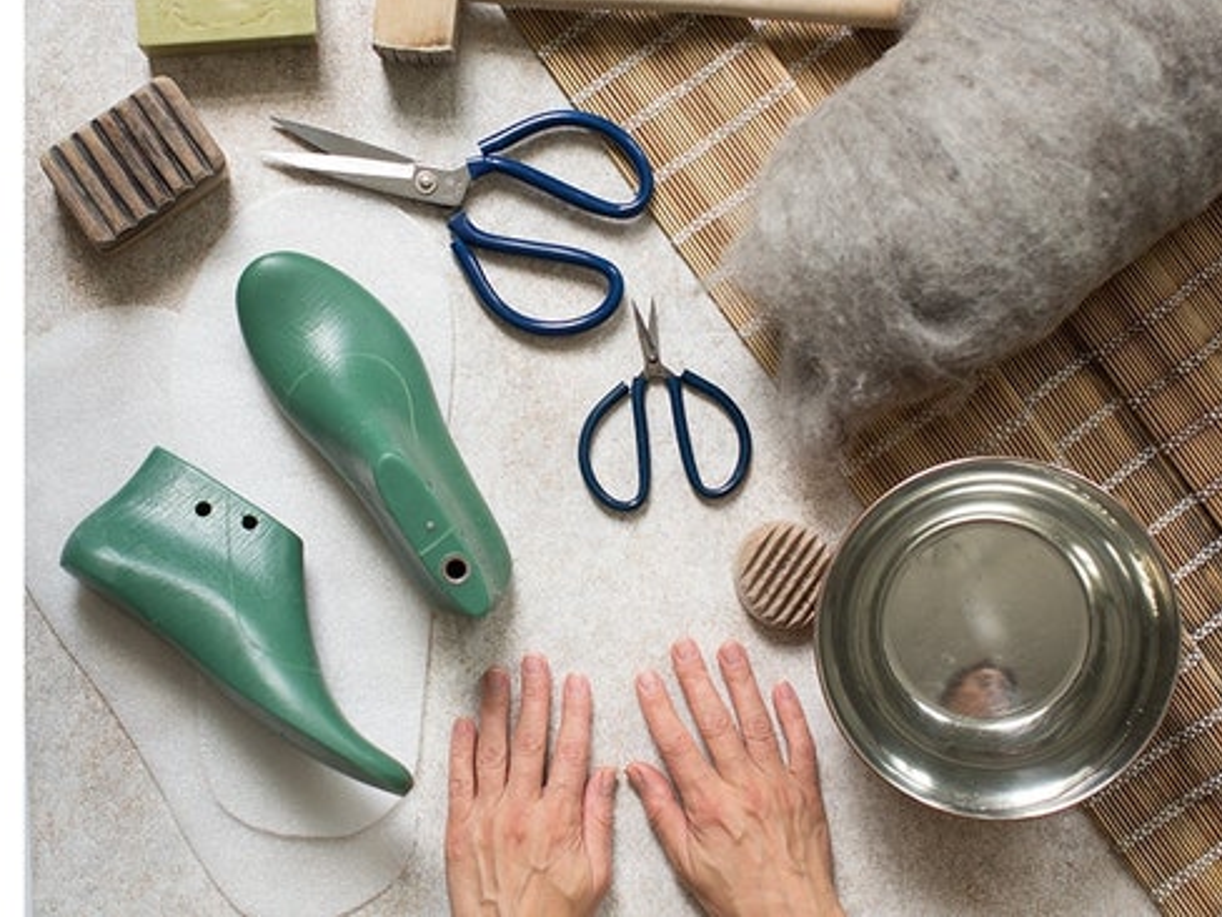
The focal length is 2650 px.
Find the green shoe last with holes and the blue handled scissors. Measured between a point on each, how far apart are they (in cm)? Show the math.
Green shoe last with holes: pixel (374, 422), depth ≈ 151.0 cm
Blue handled scissors: pixel (456, 191), depth ≈ 153.7 cm
Offset in the image plane ≈ 14.1 cm
Depth offset = 153.7 − 151.0 = 2.7 cm
Total distance = √(offset in the image plane² + depth offset²) = √(14.1² + 2.7²) = 14.4 cm
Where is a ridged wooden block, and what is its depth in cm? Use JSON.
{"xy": [133, 164], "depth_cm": 152.4}
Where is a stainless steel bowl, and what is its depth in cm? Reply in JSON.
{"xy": [997, 637], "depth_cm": 148.7}
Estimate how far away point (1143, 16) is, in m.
1.414
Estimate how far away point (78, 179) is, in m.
1.527
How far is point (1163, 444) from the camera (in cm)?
152.6
